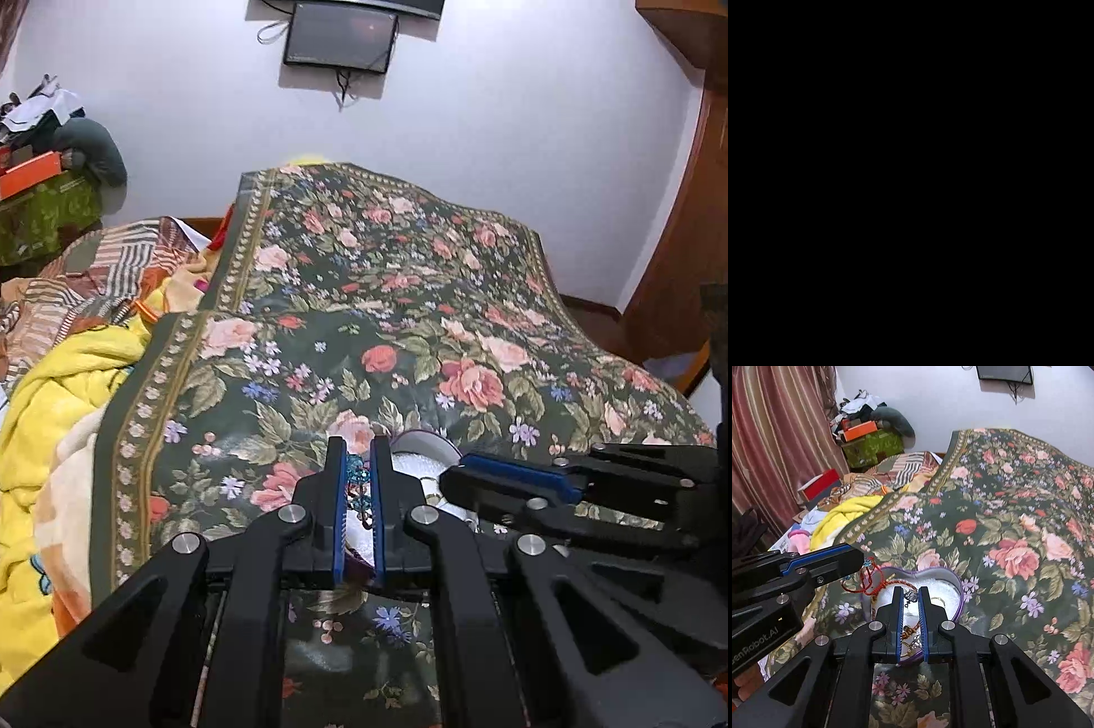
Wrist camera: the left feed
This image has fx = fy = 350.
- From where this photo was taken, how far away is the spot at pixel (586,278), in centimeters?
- approximately 180.8 centimeters
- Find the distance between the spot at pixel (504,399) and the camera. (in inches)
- approximately 10.3 inches
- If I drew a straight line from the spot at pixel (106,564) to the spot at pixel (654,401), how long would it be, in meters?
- approximately 0.514 meters
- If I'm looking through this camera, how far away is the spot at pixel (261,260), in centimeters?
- approximately 48.1 centimeters
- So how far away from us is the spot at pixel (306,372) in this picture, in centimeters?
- approximately 26.9 centimeters
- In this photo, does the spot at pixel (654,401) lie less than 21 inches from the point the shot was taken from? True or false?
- true
